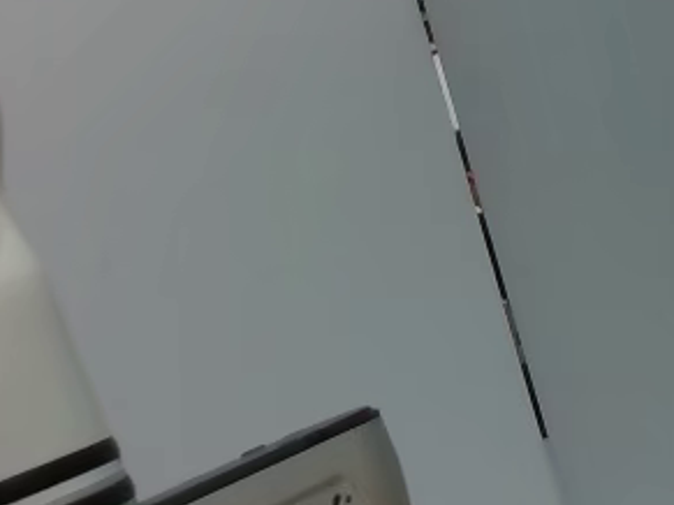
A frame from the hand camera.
**Of pixel [246, 52] and pixel [35, 327], which sits deeper in the scene? Answer in a sentence.**
The farther one is pixel [246, 52].

**Find the depth of pixel [66, 8]. Use meters. Round it. Tell me briefly.**
0.90 metres or so.

**Distance of pixel [603, 434] from the lens in meters? Round it. Tell me briefly.**
0.89 metres from the camera.

